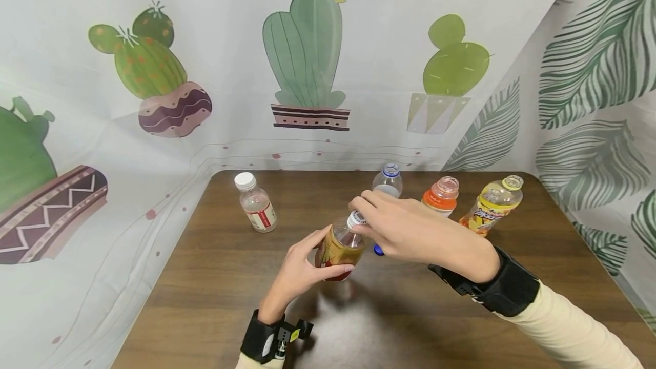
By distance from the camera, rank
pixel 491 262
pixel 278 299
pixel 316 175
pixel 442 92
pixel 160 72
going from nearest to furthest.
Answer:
pixel 491 262 → pixel 278 299 → pixel 160 72 → pixel 442 92 → pixel 316 175

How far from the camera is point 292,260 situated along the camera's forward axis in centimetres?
38.3

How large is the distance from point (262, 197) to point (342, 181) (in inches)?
10.75

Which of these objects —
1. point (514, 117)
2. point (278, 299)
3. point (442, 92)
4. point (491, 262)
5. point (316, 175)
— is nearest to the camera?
point (491, 262)

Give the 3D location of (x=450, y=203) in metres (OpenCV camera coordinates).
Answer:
(0.240, 0.043, 0.502)

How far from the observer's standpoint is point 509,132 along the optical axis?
2.059 feet

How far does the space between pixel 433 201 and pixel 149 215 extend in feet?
2.075

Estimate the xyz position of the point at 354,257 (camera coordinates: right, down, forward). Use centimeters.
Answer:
(3.4, 12.6, 38.2)

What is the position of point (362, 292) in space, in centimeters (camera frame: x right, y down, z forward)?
(6.4, 25.7, 52.9)

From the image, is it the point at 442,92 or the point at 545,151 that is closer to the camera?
the point at 442,92

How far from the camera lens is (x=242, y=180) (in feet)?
1.630

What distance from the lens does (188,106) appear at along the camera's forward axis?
0.558 m

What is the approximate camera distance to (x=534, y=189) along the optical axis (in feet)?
2.263

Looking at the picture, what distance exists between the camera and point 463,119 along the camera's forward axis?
1.927ft

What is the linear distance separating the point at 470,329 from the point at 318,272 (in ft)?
1.102

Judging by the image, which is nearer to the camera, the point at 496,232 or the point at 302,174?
the point at 496,232

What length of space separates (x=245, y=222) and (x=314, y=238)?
0.329m

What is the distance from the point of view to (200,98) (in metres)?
0.568

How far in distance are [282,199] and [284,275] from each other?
34.6 centimetres

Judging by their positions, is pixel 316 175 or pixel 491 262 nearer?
pixel 491 262

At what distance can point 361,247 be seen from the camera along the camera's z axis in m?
0.362

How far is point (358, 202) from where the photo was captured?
0.320 m

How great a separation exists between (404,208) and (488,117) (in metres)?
0.462
